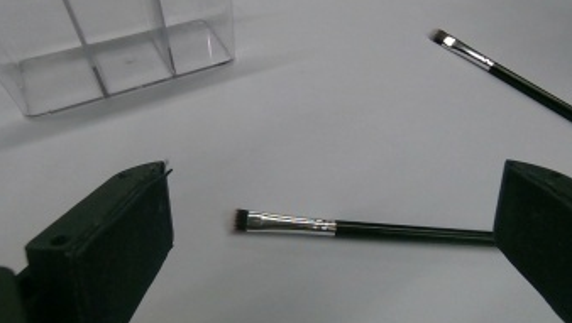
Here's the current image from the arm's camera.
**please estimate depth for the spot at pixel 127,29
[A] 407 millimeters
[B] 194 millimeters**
B

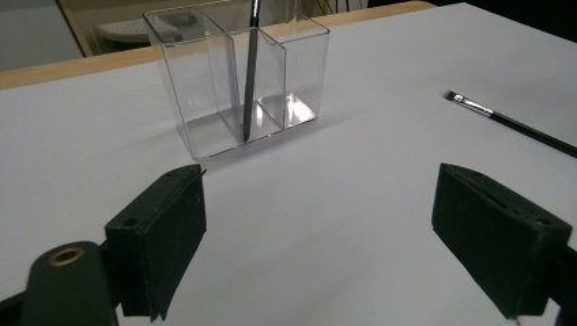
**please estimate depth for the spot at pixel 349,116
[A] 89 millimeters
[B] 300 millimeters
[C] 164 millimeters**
B

